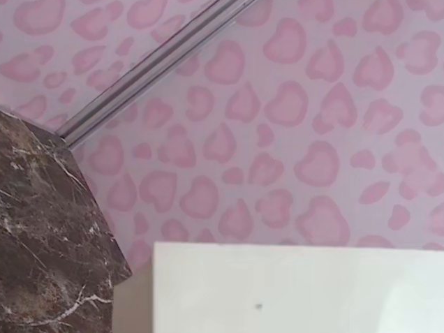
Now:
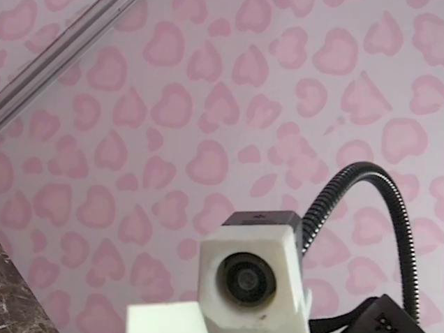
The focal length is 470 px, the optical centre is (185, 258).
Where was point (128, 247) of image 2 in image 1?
[227, 240]
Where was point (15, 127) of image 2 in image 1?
[130, 112]
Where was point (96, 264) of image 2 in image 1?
hidden
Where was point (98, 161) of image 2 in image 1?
[206, 152]
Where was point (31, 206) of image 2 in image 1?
[137, 190]
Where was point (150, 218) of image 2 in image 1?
[252, 213]
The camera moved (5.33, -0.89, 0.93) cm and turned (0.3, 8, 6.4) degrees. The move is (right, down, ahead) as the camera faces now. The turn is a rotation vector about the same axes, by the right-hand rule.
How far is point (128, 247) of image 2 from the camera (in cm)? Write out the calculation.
Same point in image 1: (227, 240)
Lens distortion: small
Corrected for the turn = (227, 240) rotated by (-0.3, -8, -6.4) degrees = (159, 242)
Shift in x = 159 − 128 = 31 px
Pixels from centre = 159 − 185 = -26 px
Depth = (focal length × move right − pixels from centre × move ahead) ÷ shift = (470 × 5.33 − (-26) × 0.93) ÷ 31 = (2505.1 − (-24.18)) ÷ 31 = 2529.28 ÷ 31 = 81.6 cm
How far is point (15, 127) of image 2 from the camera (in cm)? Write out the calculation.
Same point in image 1: (130, 112)
Lens distortion: small, but non-square pixels can throw off triangulation
Estimated depth ≈ 83.2 cm
